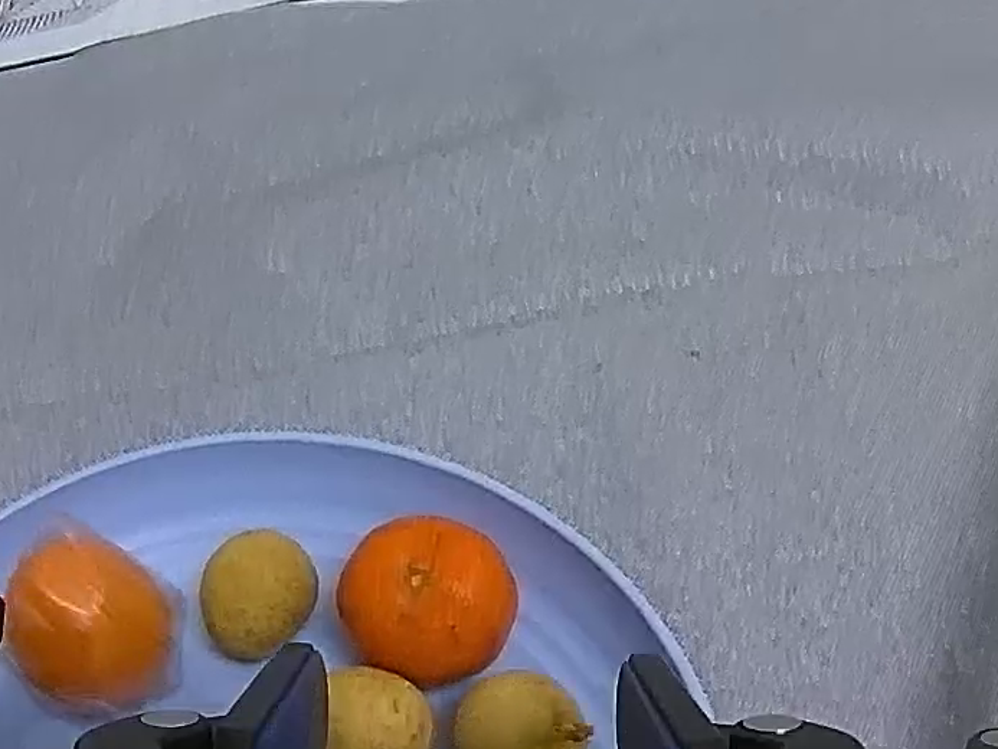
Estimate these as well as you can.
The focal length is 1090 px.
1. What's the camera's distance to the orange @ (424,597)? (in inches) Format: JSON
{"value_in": 8.8}
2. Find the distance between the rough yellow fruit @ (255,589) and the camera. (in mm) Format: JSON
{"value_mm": 236}
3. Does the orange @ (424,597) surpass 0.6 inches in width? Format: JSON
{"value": true}
